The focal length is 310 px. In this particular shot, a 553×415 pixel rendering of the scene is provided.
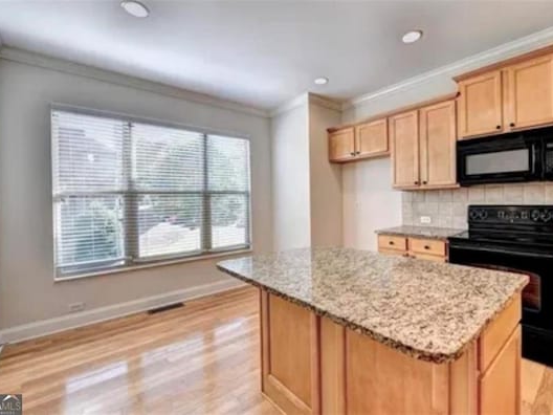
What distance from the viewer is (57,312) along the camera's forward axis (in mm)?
3342

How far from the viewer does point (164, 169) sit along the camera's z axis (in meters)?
4.08

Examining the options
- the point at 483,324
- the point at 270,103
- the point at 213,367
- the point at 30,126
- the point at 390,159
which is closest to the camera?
the point at 483,324

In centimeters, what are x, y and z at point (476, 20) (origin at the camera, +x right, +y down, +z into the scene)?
(164, -154, 249)

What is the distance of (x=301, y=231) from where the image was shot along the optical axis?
4.51 m

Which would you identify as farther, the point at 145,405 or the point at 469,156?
the point at 469,156

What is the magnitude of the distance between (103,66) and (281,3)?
7.20 feet

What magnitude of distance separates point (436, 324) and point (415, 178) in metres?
2.73

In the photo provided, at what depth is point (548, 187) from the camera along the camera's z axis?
8.74 ft

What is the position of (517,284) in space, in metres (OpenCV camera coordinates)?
(1.08, 0.34, 1.34)

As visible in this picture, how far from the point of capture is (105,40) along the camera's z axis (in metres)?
2.92

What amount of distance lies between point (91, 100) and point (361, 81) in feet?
10.1

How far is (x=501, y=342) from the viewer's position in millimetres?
1186

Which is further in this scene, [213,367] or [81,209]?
[81,209]

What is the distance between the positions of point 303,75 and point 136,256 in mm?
2904

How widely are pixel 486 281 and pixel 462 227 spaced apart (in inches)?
84.1

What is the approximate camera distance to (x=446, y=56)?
122 inches

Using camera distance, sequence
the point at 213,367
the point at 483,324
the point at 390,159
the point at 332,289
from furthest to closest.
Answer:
the point at 390,159 > the point at 213,367 > the point at 332,289 > the point at 483,324

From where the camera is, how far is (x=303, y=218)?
4.45 metres

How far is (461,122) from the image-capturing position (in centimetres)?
296

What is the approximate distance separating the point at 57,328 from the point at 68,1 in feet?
9.71

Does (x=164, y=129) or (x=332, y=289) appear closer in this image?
(x=332, y=289)

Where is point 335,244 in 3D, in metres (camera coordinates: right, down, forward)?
(0.89, 0.55, 4.64)
